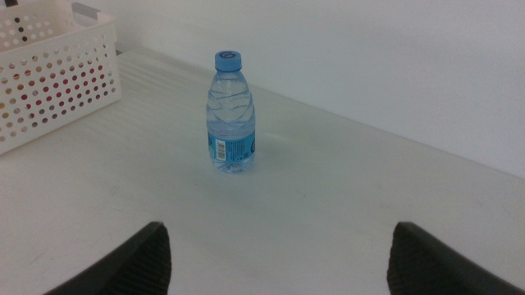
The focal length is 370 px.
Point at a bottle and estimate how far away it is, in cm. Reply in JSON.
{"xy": [230, 115], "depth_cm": 45.9}
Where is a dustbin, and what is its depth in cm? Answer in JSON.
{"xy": [49, 74], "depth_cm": 54.0}
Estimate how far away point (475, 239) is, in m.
0.445
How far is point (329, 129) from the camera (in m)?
0.630
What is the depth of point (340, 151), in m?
0.580
